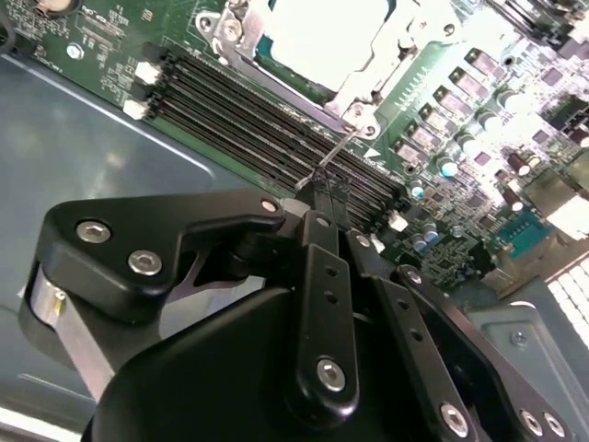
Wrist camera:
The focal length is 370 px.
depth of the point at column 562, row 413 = 14.1cm
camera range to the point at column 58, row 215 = 7.2cm
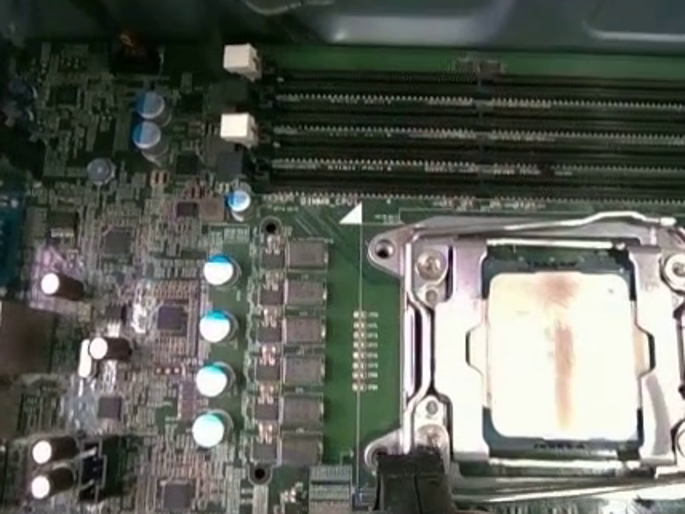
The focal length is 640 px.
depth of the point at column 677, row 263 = 17.2cm
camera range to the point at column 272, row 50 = 18.8cm
